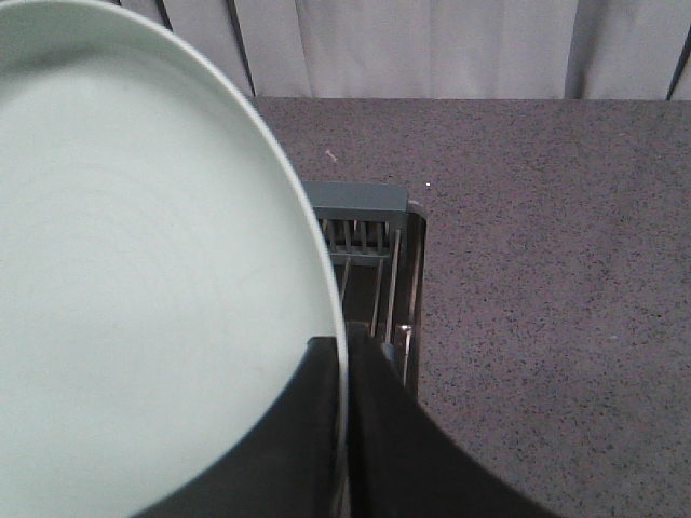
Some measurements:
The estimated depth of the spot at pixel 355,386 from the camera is 9.5 cm.
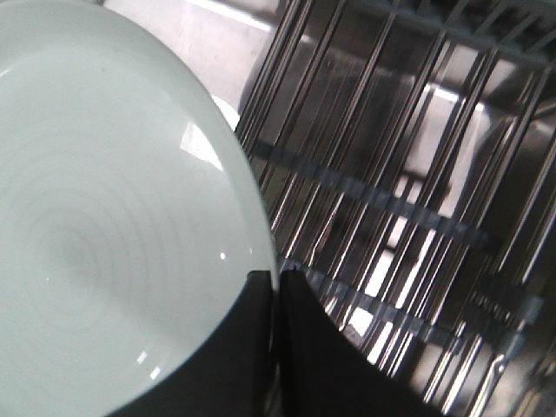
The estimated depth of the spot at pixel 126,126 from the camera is 14.9 cm.
